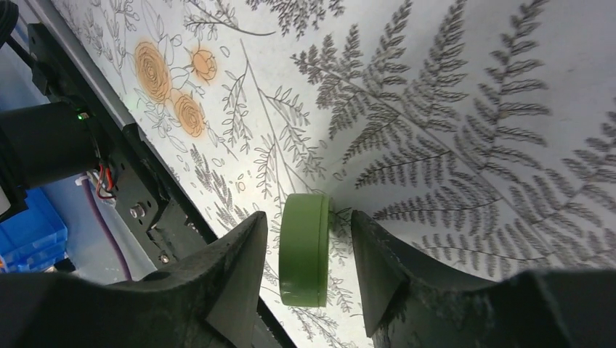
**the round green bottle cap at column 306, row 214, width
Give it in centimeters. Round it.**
2 cm

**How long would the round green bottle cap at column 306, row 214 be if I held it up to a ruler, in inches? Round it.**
Roughly 2 in.

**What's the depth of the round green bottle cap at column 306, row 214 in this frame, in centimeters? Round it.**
About 14 cm.

